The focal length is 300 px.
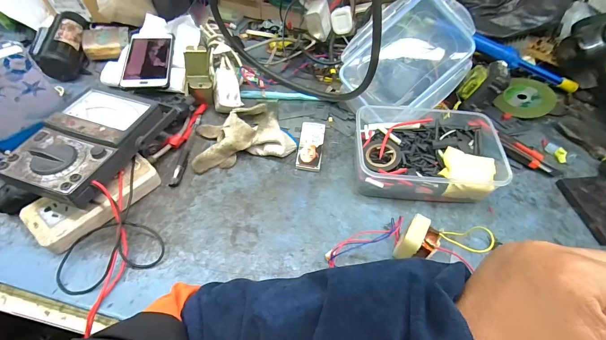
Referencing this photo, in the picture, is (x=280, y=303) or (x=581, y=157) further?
(x=581, y=157)

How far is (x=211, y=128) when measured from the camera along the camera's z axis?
1.639 ft

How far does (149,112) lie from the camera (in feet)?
1.373

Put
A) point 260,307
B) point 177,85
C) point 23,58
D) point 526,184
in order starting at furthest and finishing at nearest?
point 177,85, point 526,184, point 23,58, point 260,307

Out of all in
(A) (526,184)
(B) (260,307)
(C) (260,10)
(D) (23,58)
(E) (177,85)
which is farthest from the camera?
(C) (260,10)

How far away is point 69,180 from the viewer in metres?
0.341

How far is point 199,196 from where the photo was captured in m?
0.435

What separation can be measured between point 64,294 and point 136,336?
0.655ft

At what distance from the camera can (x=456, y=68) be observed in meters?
0.501

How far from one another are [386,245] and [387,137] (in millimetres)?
156

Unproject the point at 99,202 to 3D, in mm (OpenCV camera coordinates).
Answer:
(-255, 41, 381)

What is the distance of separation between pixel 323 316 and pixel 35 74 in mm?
458

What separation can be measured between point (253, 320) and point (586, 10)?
828mm

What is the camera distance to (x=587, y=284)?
0.471ft

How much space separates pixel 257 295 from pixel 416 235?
0.678ft

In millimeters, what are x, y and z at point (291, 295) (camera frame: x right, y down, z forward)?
(-9, 100, 243)

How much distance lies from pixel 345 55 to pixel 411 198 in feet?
0.851

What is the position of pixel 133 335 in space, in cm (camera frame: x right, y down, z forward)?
(-12.6, 12.4, 22.7)

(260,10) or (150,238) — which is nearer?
(150,238)

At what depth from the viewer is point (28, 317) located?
0.360 metres

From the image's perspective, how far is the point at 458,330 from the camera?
16.2 centimetres

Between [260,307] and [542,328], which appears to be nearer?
[542,328]

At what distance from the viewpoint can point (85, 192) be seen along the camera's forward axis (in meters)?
0.353
